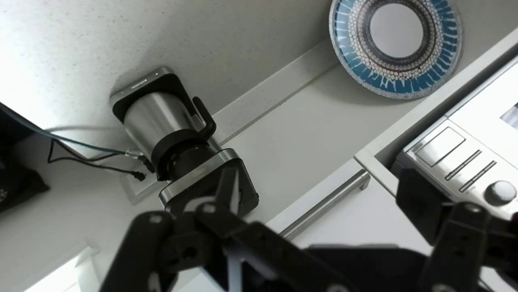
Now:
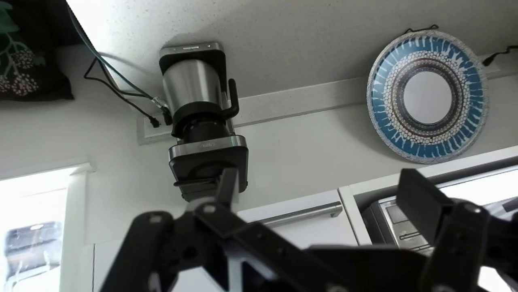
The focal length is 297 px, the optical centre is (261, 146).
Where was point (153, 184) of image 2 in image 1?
hidden
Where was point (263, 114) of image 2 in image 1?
[244, 120]
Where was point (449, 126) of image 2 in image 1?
[430, 49]
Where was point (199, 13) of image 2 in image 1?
[131, 44]
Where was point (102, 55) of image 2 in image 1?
[52, 131]
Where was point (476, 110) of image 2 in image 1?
[450, 22]
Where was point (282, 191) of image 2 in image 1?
[296, 187]
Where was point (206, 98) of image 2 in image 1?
[177, 127]
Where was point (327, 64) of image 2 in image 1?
[284, 42]
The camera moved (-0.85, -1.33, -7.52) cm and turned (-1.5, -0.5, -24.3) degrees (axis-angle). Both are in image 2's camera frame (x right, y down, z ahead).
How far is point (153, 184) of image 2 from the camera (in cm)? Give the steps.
In image 1: hidden, so can't triangulate
Depth by eye ~ 90.2 cm
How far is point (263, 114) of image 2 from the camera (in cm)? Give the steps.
In image 1: (244, 120)
Lens distortion: small
Without the rotation = (244, 120) rotated by (1.5, 0.5, 24.3) degrees = (260, 108)
Disparity in y = 108 - 114 = -6 px, too small to triangulate
Depth by eye ~ 107.0 cm
